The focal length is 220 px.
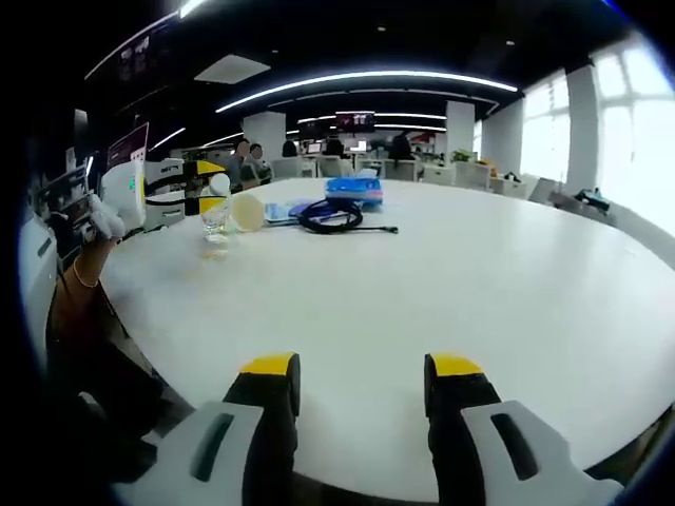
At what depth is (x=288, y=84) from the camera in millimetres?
3582

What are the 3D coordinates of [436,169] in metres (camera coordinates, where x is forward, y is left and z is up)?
(2.990, -1.212, 1.340)

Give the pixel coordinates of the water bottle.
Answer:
(215,212)

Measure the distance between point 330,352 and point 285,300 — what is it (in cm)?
8.2

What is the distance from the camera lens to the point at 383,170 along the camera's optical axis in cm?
292.3

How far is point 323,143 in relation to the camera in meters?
4.15

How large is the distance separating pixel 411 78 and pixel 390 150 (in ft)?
9.46

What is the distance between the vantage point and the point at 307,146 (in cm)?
419.7

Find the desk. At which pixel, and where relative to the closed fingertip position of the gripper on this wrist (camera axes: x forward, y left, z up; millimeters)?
(475, 274), offset (133, -145, 35)

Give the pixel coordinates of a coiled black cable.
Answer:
(332, 217)

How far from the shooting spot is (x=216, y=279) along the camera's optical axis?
24.6cm

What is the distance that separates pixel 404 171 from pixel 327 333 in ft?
9.65

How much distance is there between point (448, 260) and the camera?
0.29 meters

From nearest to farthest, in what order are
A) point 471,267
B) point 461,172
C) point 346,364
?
1. point 346,364
2. point 471,267
3. point 461,172

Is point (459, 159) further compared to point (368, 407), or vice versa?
point (459, 159)

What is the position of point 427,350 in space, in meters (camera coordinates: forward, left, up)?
(0.158, -0.057, -0.072)

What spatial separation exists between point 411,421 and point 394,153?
3057 millimetres

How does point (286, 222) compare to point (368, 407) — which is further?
point (286, 222)

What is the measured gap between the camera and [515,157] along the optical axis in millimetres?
3662

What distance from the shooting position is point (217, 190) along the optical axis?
0.26 metres

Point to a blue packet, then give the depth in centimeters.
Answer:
(352, 190), 49.5 centimeters
